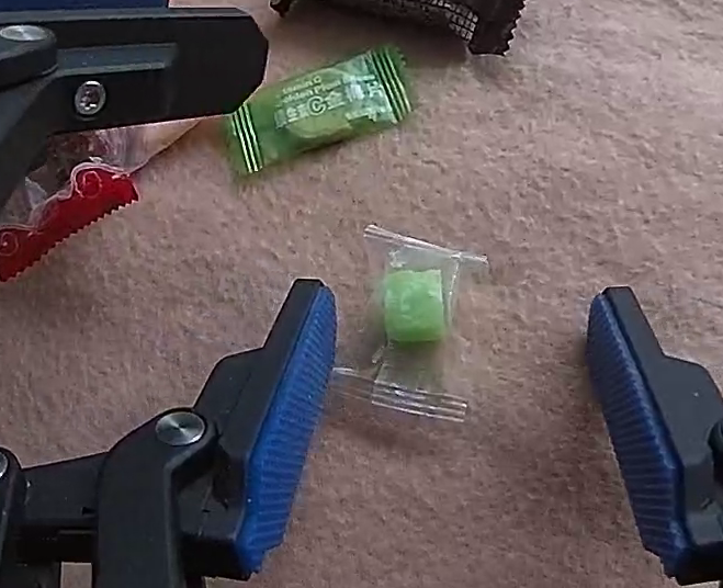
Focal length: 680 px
Operator: Work out how far the point at (x=15, y=112) is from the camera's viewpoint. In centimeters, please. No need to be exact. Digits only.
Robot: 7
Operator: The point at (x=612, y=382) is how far from the point at (x=15, y=112)? In centimeters, please. No need to be exact. Digits only.
Robot: 9
Operator: From the point at (x=270, y=245), how far is the point at (x=342, y=214)? In centimeters, please. No need to be exact. Digits only.
Robot: 2
Operator: Nearer to camera: the point at (x=270, y=245), or the point at (x=666, y=208)?
Robot: point at (x=666, y=208)
